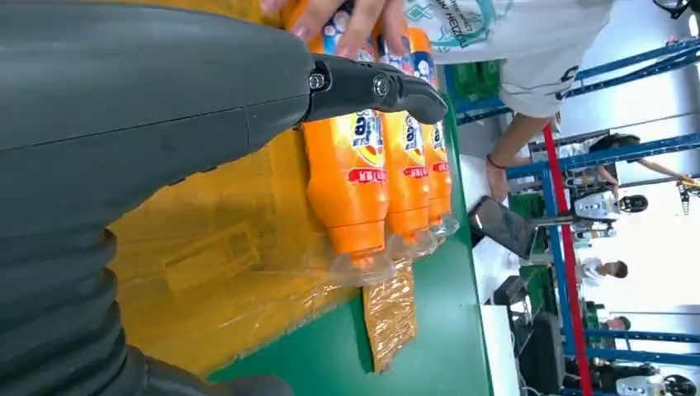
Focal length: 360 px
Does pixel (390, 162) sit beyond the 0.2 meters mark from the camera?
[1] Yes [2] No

[1] Yes

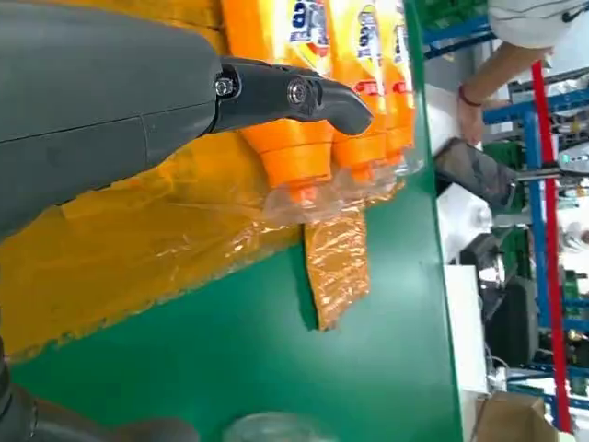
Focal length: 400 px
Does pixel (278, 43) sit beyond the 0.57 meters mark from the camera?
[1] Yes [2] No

[2] No

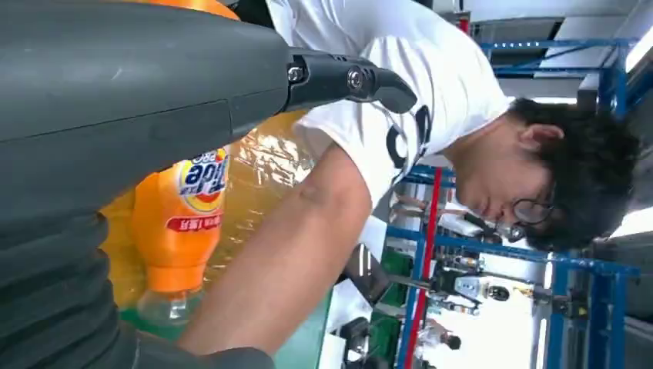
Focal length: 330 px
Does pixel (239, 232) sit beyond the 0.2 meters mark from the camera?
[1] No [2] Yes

[2] Yes

